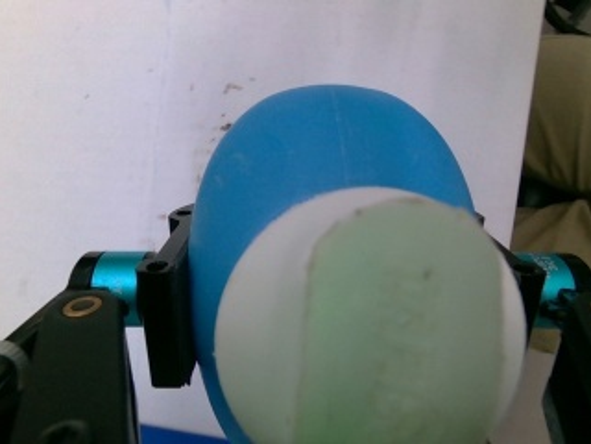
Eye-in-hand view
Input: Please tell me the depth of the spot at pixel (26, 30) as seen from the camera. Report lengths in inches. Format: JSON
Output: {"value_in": 13.4}
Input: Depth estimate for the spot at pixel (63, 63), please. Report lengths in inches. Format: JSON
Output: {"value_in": 13.4}
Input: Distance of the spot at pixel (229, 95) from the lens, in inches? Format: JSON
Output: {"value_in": 13.1}
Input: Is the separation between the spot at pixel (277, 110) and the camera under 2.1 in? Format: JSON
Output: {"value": false}
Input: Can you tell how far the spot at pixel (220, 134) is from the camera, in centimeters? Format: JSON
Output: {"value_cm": 33.5}
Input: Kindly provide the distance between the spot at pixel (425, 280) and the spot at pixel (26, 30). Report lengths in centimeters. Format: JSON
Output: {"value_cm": 41.7}
